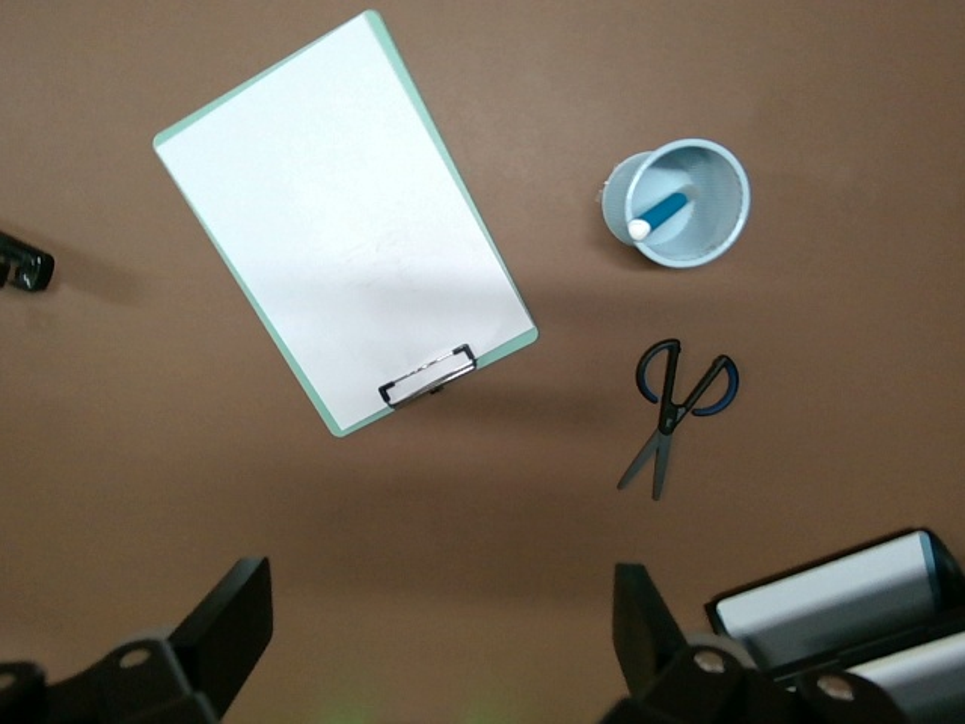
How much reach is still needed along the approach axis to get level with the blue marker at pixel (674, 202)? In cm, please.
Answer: Approximately 31.2 cm.
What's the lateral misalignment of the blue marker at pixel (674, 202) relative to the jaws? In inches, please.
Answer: Right 6.4 in.
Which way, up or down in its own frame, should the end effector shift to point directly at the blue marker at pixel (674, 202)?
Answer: Up.
